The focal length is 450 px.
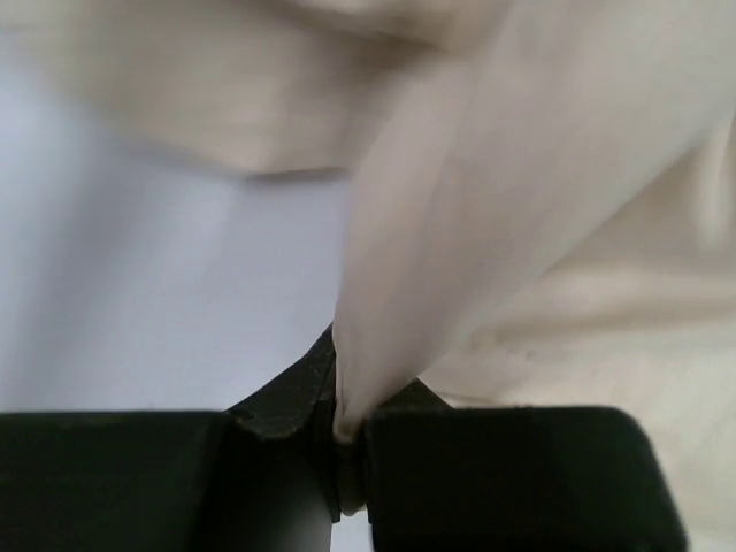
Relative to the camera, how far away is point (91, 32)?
180 mm

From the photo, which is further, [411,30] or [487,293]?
[487,293]

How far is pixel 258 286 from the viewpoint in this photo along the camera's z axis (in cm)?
21.2

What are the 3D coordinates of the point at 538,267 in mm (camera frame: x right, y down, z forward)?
(67, -6, 179)

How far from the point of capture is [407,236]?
0.558 ft

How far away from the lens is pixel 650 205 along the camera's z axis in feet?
0.58

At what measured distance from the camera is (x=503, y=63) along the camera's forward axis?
15.8cm

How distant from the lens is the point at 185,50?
0.550 feet

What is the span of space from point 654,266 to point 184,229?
0.21 metres

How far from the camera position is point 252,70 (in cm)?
16.2

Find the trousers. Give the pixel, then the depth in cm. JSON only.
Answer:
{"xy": [460, 231], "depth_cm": 17.1}

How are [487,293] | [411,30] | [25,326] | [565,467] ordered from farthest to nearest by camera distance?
[25,326]
[487,293]
[411,30]
[565,467]

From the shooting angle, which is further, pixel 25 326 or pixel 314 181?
pixel 25 326

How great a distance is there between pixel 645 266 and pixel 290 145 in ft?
0.50

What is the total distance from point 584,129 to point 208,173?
6.13 inches

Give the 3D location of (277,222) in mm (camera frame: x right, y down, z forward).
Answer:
(-42, -27, 202)

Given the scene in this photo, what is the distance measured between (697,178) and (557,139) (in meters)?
0.06

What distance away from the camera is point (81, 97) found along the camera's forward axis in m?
0.19
